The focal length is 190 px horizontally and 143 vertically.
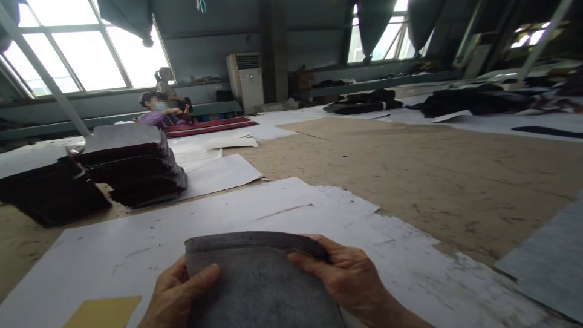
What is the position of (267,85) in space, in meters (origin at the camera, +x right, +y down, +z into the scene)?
(-0.489, -2.070, 3.933)

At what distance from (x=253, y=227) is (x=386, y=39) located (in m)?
6.984

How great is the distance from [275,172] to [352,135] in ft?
1.577

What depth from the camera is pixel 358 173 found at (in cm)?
57.9

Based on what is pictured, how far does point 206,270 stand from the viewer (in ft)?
0.636

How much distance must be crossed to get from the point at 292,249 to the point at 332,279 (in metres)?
0.048

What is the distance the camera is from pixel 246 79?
3874 millimetres

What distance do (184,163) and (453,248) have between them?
743 mm

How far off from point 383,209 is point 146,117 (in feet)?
5.253

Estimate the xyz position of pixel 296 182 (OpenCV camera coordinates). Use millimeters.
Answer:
(8, 65, 538)

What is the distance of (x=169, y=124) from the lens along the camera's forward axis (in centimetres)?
156.5

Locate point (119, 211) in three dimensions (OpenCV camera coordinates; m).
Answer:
(-0.433, 0.163, 0.398)

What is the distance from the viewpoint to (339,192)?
486 millimetres

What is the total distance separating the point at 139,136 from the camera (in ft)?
1.262

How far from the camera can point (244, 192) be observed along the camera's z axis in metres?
0.489

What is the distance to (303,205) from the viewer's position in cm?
43.5

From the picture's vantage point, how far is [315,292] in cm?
22.1
